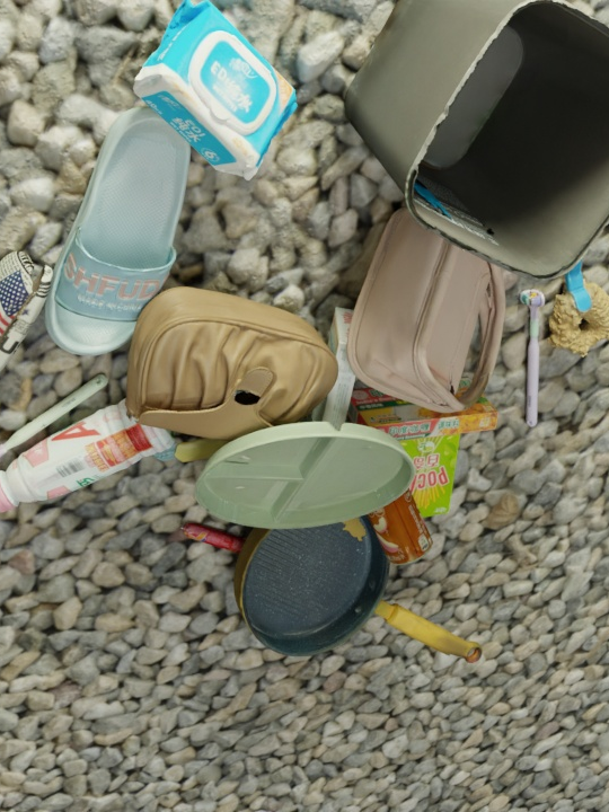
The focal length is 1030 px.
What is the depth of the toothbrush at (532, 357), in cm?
120.5
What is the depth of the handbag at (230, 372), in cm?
100.6
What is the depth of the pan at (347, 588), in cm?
125.6
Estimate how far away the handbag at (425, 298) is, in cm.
107.2
